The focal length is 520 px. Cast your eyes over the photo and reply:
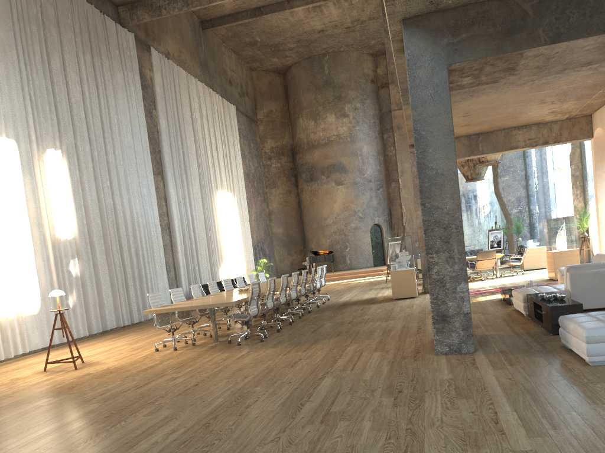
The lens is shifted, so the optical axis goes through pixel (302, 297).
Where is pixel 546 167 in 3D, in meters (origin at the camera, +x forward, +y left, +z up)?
(26.88, -12.62, 6.71)

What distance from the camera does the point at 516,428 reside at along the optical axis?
140 inches

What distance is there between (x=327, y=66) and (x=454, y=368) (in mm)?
24767

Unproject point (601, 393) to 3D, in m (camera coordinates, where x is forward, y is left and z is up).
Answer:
(4.06, -2.34, -0.76)

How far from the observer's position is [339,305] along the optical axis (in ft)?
43.5

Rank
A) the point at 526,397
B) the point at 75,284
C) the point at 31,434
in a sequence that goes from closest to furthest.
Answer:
the point at 526,397 < the point at 31,434 < the point at 75,284

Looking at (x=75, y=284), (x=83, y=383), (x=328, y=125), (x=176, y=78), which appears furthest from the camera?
(x=328, y=125)

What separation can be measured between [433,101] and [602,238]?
889 centimetres

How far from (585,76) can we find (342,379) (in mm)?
7388

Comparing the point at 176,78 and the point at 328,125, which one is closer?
the point at 176,78

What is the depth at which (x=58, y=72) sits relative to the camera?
484 inches

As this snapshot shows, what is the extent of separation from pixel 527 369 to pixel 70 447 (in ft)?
13.8

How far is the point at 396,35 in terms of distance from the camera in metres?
6.26

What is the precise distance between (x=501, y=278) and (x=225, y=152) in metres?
12.9

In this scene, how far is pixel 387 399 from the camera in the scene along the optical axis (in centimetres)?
458

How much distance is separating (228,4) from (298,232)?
12199 millimetres

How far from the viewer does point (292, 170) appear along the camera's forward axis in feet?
95.7

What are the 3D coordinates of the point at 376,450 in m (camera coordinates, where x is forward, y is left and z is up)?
(3.45, -0.49, -1.03)

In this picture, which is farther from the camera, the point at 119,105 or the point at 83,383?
the point at 119,105

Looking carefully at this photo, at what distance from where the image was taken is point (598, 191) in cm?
1246

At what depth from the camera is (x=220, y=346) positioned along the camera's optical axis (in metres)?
8.78

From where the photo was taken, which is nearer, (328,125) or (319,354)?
(319,354)

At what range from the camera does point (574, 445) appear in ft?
10.4
